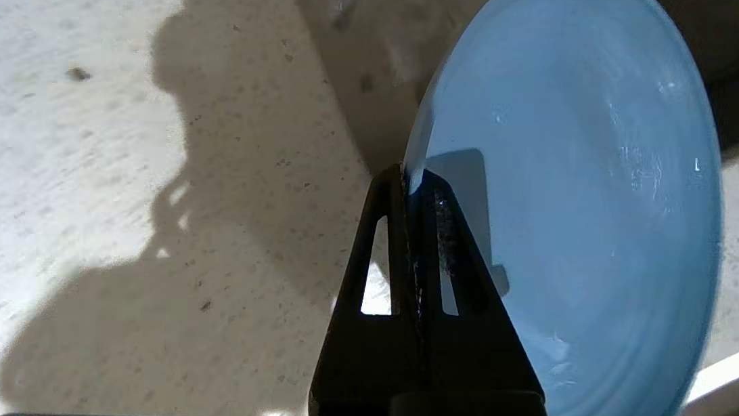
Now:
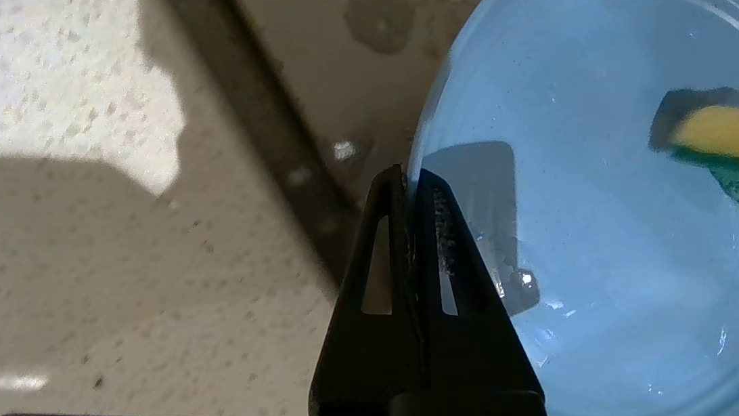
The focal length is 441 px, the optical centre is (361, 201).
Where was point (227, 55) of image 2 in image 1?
[345, 61]
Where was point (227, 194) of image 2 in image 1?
[333, 164]
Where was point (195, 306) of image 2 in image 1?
[294, 250]
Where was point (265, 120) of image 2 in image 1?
[367, 112]
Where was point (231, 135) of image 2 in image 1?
[341, 120]
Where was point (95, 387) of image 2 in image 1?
[203, 308]
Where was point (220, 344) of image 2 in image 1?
[310, 284]
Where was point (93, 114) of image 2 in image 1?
[240, 89]
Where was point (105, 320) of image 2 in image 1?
[221, 252]
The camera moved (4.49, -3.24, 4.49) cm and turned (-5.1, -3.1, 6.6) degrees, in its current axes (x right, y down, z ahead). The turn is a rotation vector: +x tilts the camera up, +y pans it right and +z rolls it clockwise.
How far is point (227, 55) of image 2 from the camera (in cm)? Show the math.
Match in image 1: (345, 61)
Lens distortion: small
Corrected for the turn = (345, 61) rotated by (5.1, 3.1, -6.6) degrees = (350, 18)
Disparity in x = 350 - 227 = 123 px
Pixels from centre = 350 - 361 = -11 px
Depth = (focal length * move right - pixels from centre * move ahead) / disparity = (441 * 4.49 - (-11) * 4.49) / 123 = (1980.09 - (-49.39)) / 123 = 2029.48 / 123 = 16.5 cm
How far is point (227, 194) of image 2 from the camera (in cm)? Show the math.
Match in image 1: (333, 164)
Lens distortion: small
Corrected for the turn = (333, 164) rotated by (5.1, 3.1, -6.6) degrees = (350, 126)
Disparity in x = 350 - 227 = 123 px
Pixels from centre = 350 - 361 = -11 px
Depth = (focal length * move right - pixels from centre * move ahead) / disparity = (441 * 4.49 - (-11) * 4.49) / 123 = (1980.09 - (-49.39)) / 123 = 2029.48 / 123 = 16.5 cm
